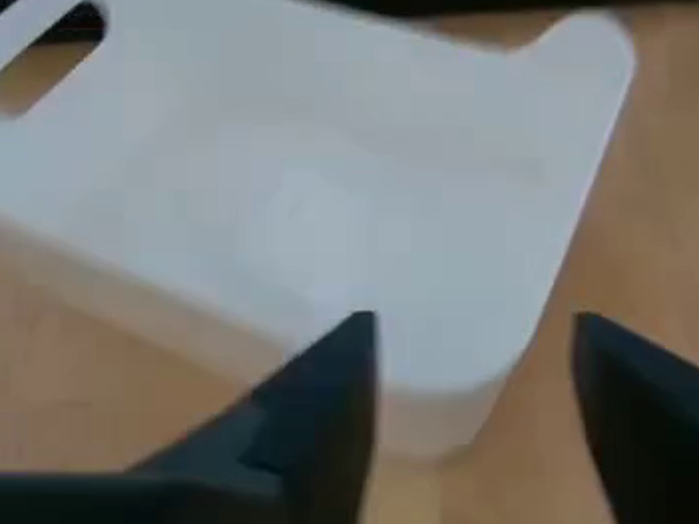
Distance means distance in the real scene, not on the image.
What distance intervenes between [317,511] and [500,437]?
14.7 centimetres

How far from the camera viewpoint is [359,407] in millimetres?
90

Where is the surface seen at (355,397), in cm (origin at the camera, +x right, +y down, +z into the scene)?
(0.1, 1.8, 8.8)

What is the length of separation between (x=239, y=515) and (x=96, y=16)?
0.34 metres

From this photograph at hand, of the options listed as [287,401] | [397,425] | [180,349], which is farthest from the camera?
[180,349]

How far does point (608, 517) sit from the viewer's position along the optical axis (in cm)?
19.0

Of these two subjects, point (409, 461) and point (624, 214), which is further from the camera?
point (624, 214)

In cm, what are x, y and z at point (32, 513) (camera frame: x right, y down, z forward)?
(-1.7, 1.4, 3.8)

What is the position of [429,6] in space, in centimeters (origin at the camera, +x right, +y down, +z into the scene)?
(4.1, -13.1, 32.3)

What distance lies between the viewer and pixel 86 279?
244 millimetres

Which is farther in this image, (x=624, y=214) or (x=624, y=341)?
(x=624, y=214)

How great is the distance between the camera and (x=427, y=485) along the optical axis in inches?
7.96

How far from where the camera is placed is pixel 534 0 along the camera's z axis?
1.041ft

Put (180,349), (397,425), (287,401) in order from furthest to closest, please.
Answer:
(180,349), (397,425), (287,401)

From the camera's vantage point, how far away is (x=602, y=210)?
0.25 m

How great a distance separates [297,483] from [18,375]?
0.21 metres

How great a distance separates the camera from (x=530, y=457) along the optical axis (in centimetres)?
20.2

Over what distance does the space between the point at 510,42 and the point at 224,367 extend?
8.15 inches

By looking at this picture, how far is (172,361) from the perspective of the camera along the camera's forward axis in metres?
0.24

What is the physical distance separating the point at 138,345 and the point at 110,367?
1.2 cm

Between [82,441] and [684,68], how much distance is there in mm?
296

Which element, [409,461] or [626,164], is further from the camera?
[626,164]

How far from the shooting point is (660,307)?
22.4 centimetres
